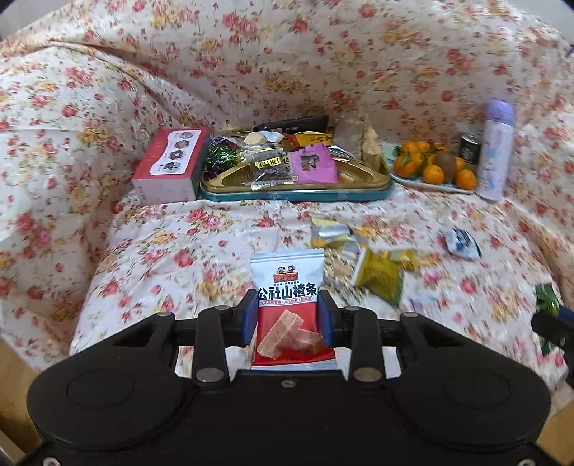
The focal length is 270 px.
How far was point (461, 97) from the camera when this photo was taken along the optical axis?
0.384 metres

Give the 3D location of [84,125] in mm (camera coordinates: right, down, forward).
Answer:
(-293, -154, 274)

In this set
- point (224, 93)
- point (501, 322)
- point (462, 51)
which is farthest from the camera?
point (224, 93)

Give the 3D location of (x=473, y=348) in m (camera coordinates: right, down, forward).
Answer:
(0.055, 0.035, 0.061)

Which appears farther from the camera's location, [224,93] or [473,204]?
[224,93]

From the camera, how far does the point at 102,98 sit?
30.0 cm

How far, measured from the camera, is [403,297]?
287 millimetres

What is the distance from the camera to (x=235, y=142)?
1.385 ft

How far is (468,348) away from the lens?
0.062m

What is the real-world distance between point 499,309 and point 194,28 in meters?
0.609

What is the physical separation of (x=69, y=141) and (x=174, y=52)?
0.741ft

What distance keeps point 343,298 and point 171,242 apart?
0.237m

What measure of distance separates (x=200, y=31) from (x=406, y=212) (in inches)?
17.30

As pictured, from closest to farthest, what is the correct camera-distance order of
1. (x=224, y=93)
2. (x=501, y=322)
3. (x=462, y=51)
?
(x=501, y=322) < (x=462, y=51) < (x=224, y=93)

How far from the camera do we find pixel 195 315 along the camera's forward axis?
268 millimetres

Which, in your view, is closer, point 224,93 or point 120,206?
point 120,206

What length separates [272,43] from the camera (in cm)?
35.0

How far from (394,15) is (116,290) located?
0.569 metres

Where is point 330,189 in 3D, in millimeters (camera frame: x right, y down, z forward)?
(60, -65, 386)

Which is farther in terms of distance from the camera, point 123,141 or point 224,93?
point 224,93

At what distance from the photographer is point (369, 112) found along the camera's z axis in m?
0.468

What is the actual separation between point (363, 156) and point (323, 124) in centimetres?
10.4

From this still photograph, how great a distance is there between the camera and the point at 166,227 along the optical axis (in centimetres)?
36.4
